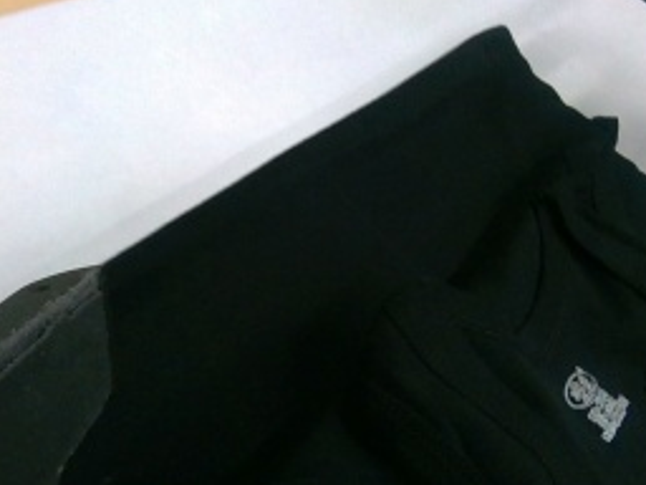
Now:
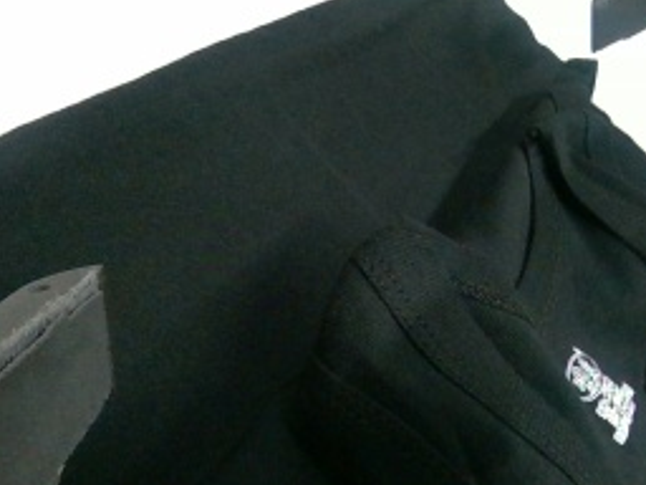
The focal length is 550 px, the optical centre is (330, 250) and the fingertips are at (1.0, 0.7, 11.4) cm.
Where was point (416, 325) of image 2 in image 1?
[426, 352]
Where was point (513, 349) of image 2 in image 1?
[501, 366]
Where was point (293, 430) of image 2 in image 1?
[344, 420]
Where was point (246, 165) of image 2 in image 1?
[313, 238]
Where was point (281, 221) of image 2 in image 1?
[337, 277]
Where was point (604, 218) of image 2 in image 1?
[606, 261]
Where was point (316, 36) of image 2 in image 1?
[366, 132]
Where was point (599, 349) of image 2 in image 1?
[600, 368]
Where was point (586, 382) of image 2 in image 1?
[582, 394]
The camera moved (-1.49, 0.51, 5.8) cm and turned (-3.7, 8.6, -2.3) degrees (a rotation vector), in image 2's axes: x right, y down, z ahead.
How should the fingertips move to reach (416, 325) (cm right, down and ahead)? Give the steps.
Same point in image 1: (426, 352)
Lens distortion: small
Corrected for the turn = (426, 352) rotated by (3.7, -8.6, 2.3) degrees = (339, 316)
Parallax in x = 339 - 416 = -77 px
Pixels from centre = 339 - 330 = 9 px
Depth = (focal length * move right - pixels from centre * move ahead) / parallax = (550 * (-1.49) - 9 * 5.8) / (-77) = (-819.5 - 52.2) / (-77) = -871.7 / (-77) = 11.3 cm
Right of the camera = (x - centre x) * depth / focal length = (416 - 330) * 11.3 / 550 = 1.8 cm
Down from the camera = (y - centre y) * depth / focal length = (325 - 250) * 11.3 / 550 = 1.5 cm
Offset = (right, down, depth) - fingertips = (1.8, 1.5, 11.3) - (1.0, 0.7, 11.4) = (0.8, 0.8, -0.1) cm
If I closed now, would that point be between the fingertips? yes
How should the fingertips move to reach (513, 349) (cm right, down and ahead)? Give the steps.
Same point in image 1: (501, 366)
Lens distortion: small
Corrected for the turn = (501, 366) rotated by (3.7, -8.6, 2.3) degrees = (409, 331)
Parallax in x = 409 - 513 = -104 px
Pixels from centre = 409 - 330 = 79 px
Depth = (focal length * move right - pixels from centre * move ahead) / parallax = (550 * (-1.49) - 79 * 5.8) / (-104) = (-819.5 - 458.2) / (-104) = -1277.7 / (-104) = 12.3 cm
Right of the camera = (x - centre x) * depth / focal length = (513 - 330) * 12.3 / 550 = 4.1 cm
Down from the camera = (y - centre y) * depth / focal length = (349 - 250) * 12.3 / 550 = 2.2 cm
Offset = (right, down, depth) - fingertips = (4.1, 2.2, 12.3) - (1.0, 0.7, 11.4) = (3.1, 1.5, 0.9) cm
If I closed now, would that point be between the fingertips? maybe
